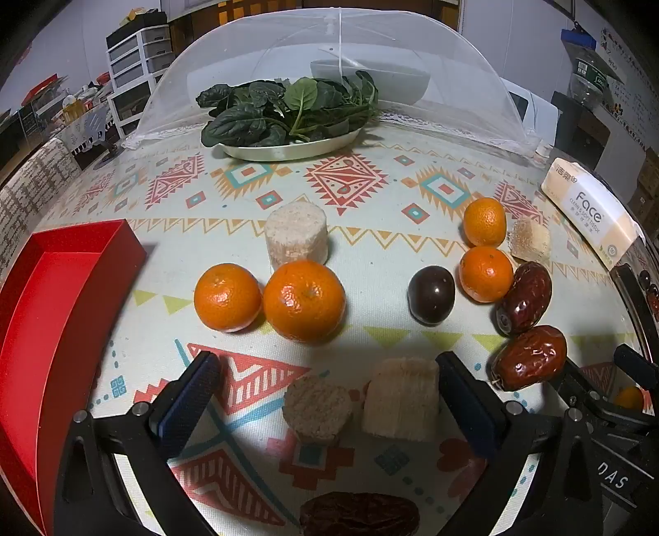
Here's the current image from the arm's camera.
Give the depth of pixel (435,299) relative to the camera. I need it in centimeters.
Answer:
It's about 11.0cm away.
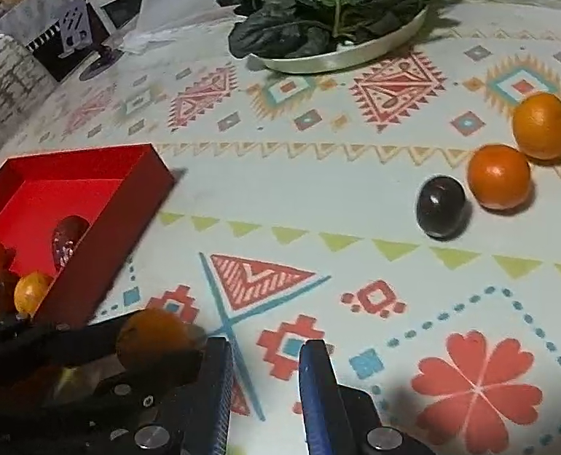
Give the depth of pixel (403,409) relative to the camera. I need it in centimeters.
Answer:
It's about 16.3cm away.
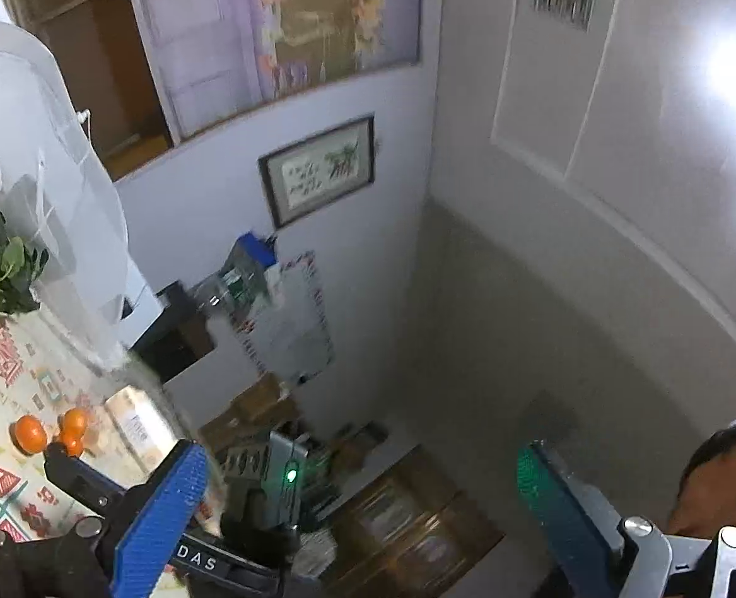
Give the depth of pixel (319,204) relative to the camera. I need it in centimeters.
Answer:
It's about 221.9cm away.
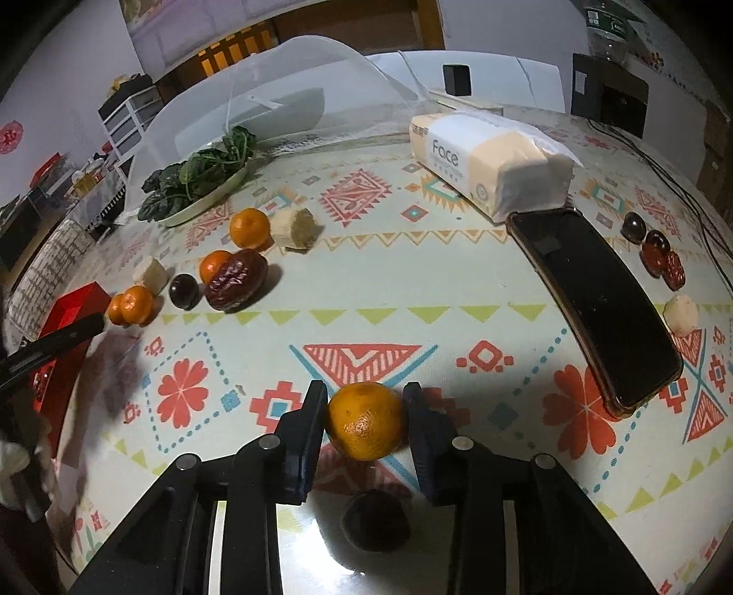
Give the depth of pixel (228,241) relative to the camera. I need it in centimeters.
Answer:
It's about 25.3cm away.
